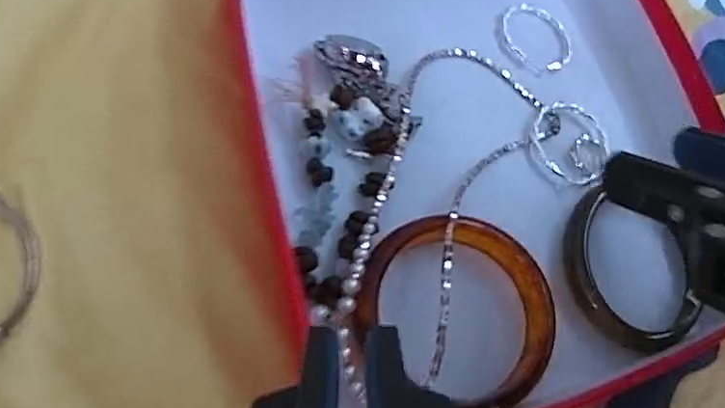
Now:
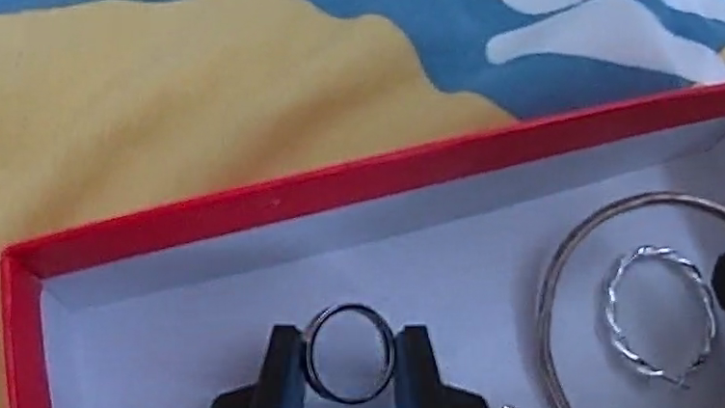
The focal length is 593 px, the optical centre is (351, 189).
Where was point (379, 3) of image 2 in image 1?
out of view
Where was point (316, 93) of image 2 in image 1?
out of view
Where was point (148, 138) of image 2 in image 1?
out of view
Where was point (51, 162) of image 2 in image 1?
out of view
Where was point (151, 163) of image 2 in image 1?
out of view
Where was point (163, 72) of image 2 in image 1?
out of view
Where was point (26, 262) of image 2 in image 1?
out of view
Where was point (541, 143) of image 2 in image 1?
out of view
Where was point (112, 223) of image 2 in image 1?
out of view
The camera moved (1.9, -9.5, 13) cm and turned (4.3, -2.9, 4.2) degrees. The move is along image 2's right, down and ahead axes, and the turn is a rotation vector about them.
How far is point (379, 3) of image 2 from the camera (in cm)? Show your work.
Match in image 1: out of view, so can't triangulate
Depth ~ 18.0 cm
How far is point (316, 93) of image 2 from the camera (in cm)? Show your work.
Match in image 1: out of view, so can't triangulate
Depth ~ 15.6 cm
